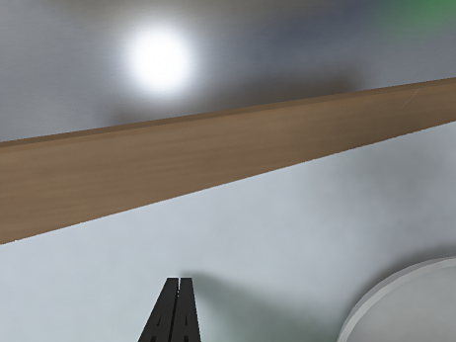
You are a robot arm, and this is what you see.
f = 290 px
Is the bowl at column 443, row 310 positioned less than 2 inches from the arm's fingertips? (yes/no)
No.
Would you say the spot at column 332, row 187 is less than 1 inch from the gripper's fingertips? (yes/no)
No.
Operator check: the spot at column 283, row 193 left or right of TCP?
Right.
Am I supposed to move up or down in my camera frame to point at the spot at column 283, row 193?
Up.
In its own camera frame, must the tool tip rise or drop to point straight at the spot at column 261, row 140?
Up.
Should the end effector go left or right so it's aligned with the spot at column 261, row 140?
Right.
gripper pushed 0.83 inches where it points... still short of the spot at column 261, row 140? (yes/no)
No.
